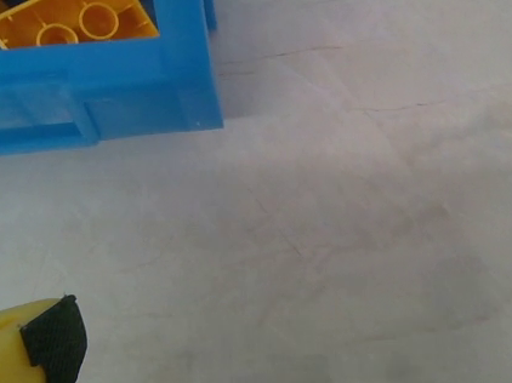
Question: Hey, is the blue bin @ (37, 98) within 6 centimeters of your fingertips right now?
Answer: No.

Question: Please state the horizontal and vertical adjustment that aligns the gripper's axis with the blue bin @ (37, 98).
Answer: Left 7.7 centimeters, then up 2.6 centimeters.

